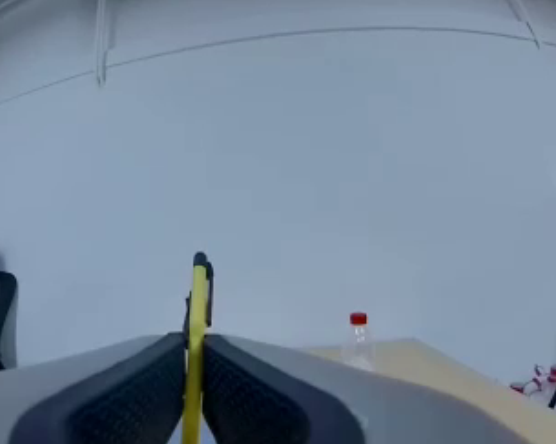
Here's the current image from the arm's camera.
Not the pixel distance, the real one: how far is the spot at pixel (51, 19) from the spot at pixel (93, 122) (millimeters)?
1003 mm
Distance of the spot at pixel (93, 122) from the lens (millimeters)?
1031 mm
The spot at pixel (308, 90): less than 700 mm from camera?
no
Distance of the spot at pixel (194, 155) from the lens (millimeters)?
1038 mm
